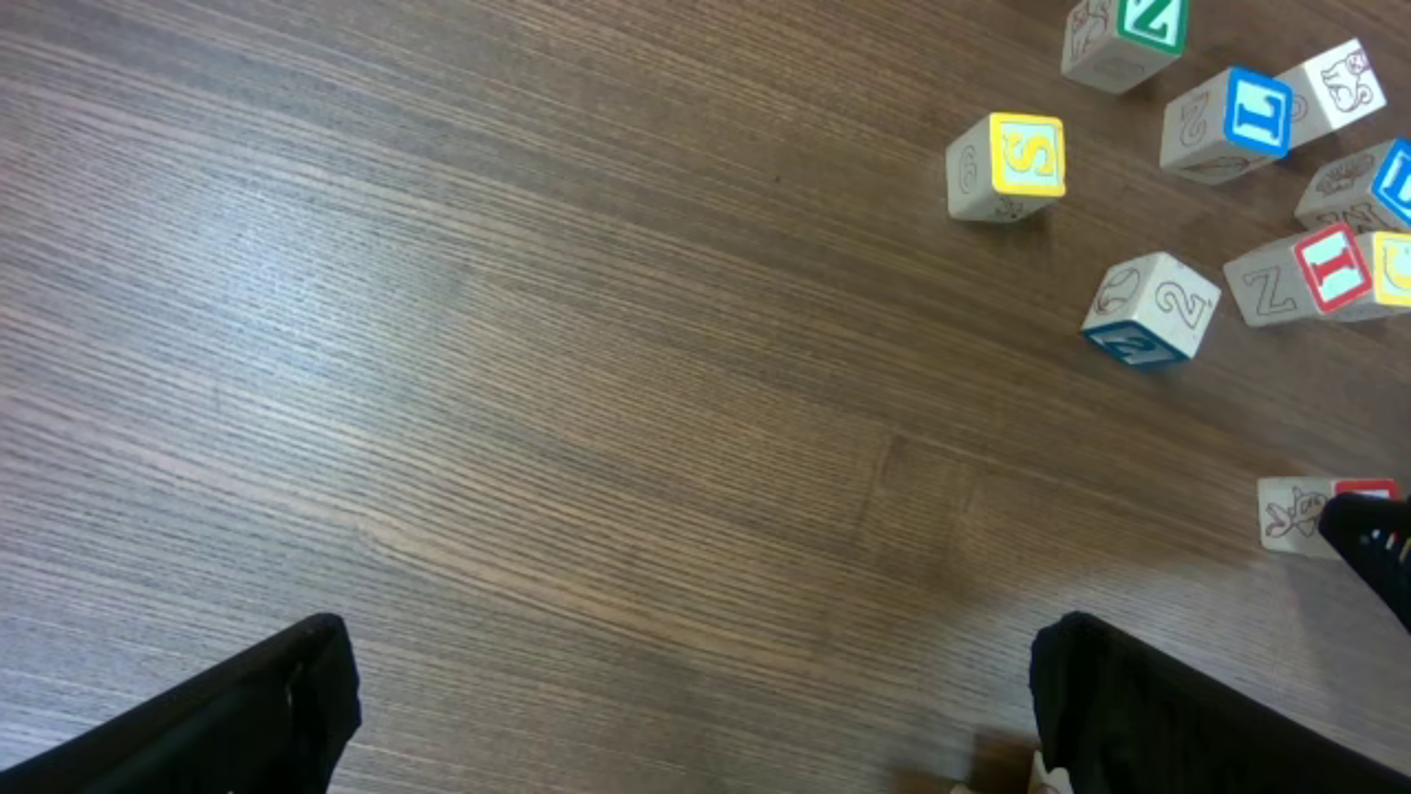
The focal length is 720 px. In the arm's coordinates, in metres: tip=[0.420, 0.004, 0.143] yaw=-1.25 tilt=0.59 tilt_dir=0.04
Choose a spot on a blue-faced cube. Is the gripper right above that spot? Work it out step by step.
Blue-faced cube: at (1226, 135)
Where the gripper would land: (624, 543)
Gap right in the image: about 0.224 m
Gap up in the image: about 0.155 m
Image right, in the arm's axes = (cos(yaw), sin(yaw)) = (cos(-1.25), sin(-1.25)) = (0.315, -0.949)
Image up, in the arm's axes = (-sin(yaw), cos(yaw)) = (0.949, 0.315)
Move = gap right * image right + gap up * image up = 0.224 * (0.315, -0.949) + 0.155 * (0.949, 0.315) = (0.218, -0.164) m
Target = tip + move = (0.420, 0.004) + (0.218, -0.164) = (0.638, -0.160) m
Distance to move = sqrt(0.218^2 + (-0.164)^2) = 0.273 m
Lined up (within 0.02 m)? 0.273 >= 0.02, so no
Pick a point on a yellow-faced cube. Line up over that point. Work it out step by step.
Yellow-faced cube: at (1006, 166)
Where the gripper would land: (624, 543)
Gap right in the image: about 0.129 m
Gap up in the image: about 0.133 m
Image right, in the arm's axes = (cos(yaw), sin(yaw)) = (cos(-1.25), sin(-1.25)) = (0.315, -0.949)
Image up, in the arm's axes = (-sin(yaw), cos(yaw)) = (0.949, 0.315)
Move = gap right * image right + gap up * image up = 0.129 * (0.315, -0.949) + 0.133 * (0.949, 0.315) = (0.167, -0.081) m
Target = tip + move = (0.420, 0.004) + (0.167, -0.081) = (0.587, -0.077) m
Distance to move = sqrt(0.167^2 + (-0.081)^2) = 0.186 m
Lined up already (within 0.02 m)? 0.186 >= 0.02, so no
